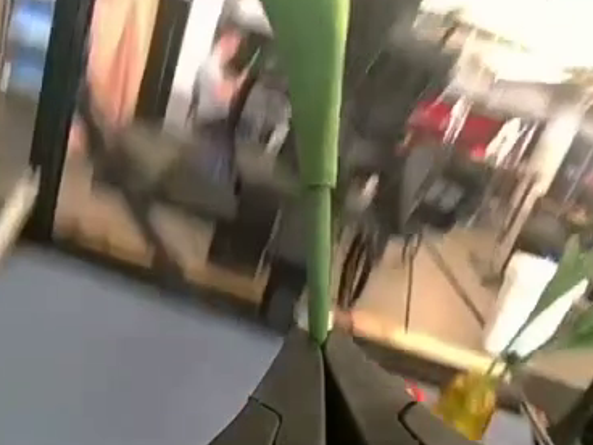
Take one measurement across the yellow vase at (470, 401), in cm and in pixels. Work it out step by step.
Actual span ≈ 5.4 cm
Opposite edges: (445, 389), (492, 412)
Span in pixels = √((492 − 445)² + (412 − 389)²) = 52 px
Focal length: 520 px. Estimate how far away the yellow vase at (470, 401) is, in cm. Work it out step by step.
Distance from the camera = focal length × actual span ÷ span in pixels = 520 × 5.4 ÷ 52 = 54.0 cm
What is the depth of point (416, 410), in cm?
7.1
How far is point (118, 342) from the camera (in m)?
0.617
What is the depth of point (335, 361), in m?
0.089
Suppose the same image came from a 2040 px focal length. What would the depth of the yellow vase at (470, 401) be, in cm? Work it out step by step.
Distance from the camera = focal length × actual span ÷ span in pixels = 2040 × 5.4 ÷ 52 = 211.8 cm
